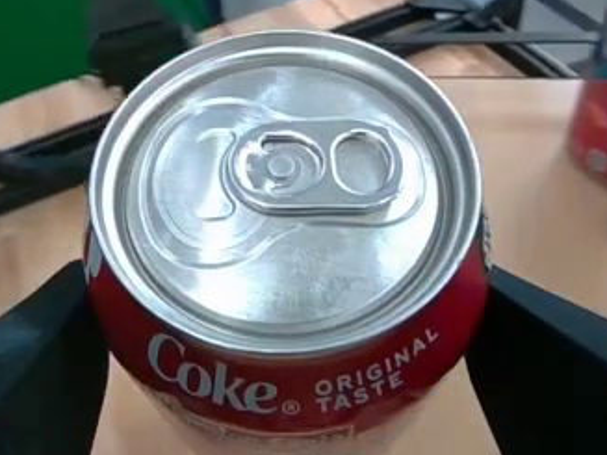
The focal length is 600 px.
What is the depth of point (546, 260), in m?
0.31
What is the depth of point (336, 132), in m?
0.09
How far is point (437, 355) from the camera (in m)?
0.08
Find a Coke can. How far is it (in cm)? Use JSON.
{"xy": [286, 242], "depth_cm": 7.9}
